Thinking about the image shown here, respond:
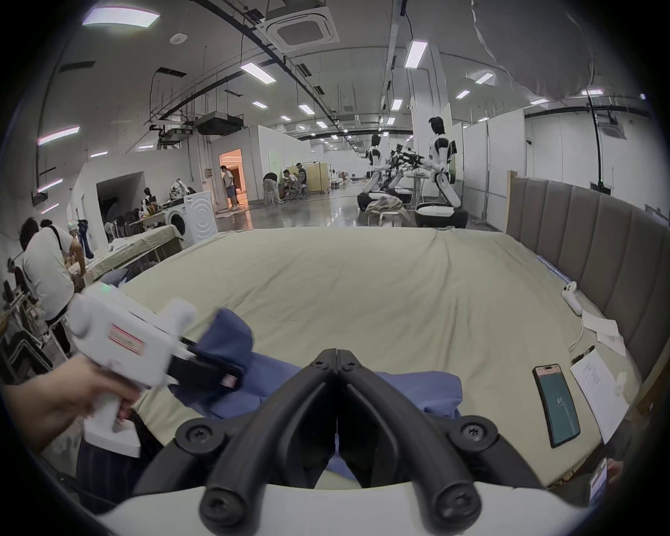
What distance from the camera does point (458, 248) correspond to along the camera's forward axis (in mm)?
720

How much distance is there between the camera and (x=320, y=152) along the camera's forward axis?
7094mm

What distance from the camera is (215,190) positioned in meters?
6.751

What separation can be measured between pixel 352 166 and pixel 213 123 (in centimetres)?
530.1

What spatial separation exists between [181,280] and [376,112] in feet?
29.637

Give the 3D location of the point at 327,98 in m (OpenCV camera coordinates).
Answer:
(-0.331, -7.167, 6.372)

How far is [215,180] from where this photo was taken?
261.35 inches

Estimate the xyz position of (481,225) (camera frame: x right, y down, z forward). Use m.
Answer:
(2.459, -0.725, 2.716)

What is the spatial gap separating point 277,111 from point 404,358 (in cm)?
925.6

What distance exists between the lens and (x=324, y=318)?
16.31 inches

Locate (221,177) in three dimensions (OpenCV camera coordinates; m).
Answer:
(-4.555, -3.647, 6.578)

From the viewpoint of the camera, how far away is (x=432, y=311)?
0.401m

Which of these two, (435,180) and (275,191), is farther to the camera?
(275,191)

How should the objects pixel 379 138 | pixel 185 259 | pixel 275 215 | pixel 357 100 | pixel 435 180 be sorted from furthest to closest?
pixel 357 100 → pixel 275 215 → pixel 379 138 → pixel 435 180 → pixel 185 259

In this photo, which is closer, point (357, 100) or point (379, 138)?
point (379, 138)

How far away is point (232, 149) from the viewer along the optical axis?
6.137 meters

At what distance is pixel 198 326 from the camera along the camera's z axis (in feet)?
1.283

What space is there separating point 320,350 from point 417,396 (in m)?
0.187

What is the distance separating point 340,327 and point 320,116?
29.219 ft

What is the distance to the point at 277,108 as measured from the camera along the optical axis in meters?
6.148

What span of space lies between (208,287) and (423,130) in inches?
253.15

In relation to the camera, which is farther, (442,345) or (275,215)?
(275,215)

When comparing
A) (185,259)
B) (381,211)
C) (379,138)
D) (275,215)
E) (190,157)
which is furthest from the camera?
(190,157)
